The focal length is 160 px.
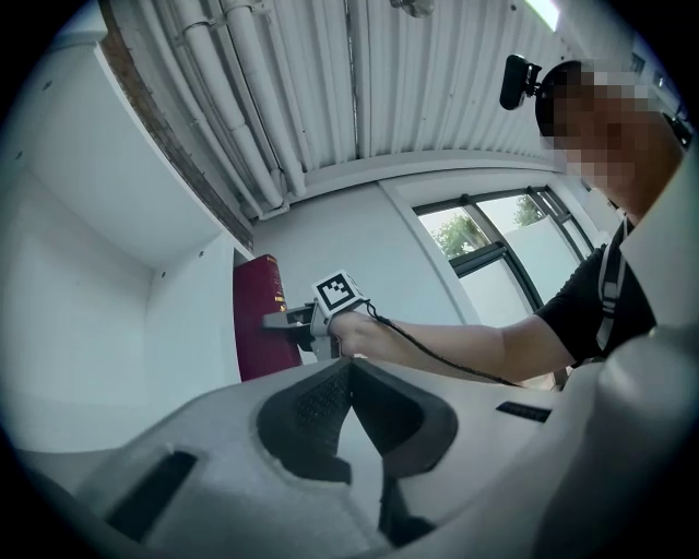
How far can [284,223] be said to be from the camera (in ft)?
3.73

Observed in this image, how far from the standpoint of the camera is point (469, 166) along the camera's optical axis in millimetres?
1273

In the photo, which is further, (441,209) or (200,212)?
(441,209)

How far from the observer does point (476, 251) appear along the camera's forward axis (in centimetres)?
123.1

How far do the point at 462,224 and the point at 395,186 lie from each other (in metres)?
0.83

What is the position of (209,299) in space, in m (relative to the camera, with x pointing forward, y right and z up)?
(0.230, -0.239, -0.040)

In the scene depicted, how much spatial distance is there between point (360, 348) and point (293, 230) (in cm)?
103.2

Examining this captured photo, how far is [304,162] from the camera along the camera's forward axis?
3.616 feet

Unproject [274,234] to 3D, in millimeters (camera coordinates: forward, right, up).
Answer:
(1098, -535, 302)

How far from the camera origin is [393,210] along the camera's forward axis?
3.679 feet

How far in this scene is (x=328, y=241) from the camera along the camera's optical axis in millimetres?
1032

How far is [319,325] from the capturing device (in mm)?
260

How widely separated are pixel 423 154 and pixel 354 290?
1611 millimetres

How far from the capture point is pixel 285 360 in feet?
0.88

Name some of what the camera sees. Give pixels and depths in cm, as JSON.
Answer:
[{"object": "book", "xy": [257, 318], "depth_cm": 29.9}]

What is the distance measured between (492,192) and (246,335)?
2724mm

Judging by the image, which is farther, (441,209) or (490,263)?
(441,209)

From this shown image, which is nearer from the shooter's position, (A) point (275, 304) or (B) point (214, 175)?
(A) point (275, 304)
